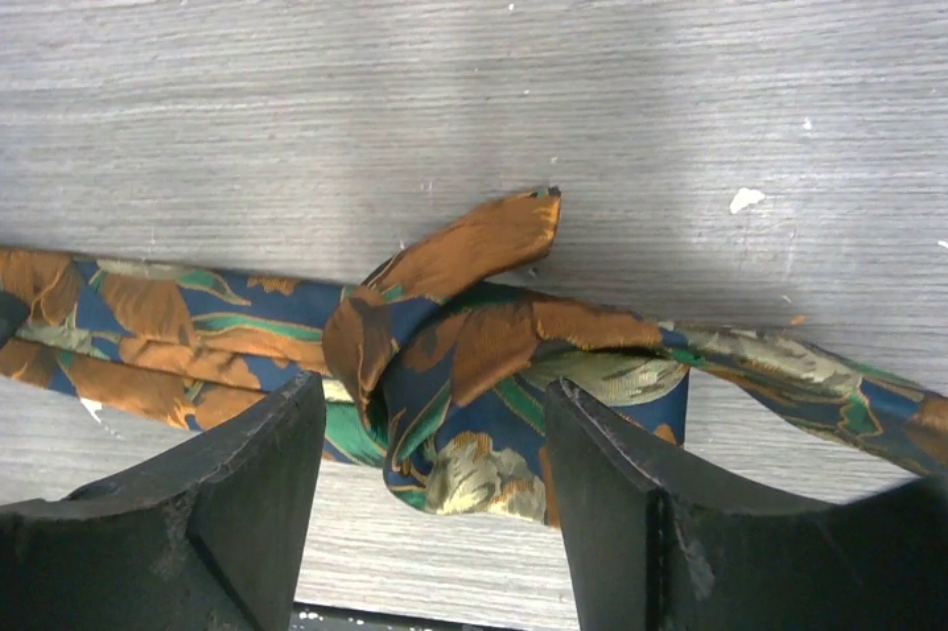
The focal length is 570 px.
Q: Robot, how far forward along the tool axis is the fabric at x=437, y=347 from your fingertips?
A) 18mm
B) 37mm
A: A)
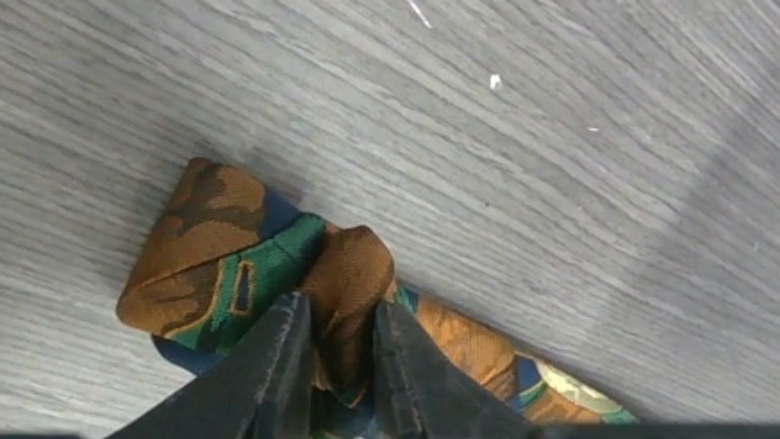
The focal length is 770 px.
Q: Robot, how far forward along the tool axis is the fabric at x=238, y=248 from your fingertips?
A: 5mm
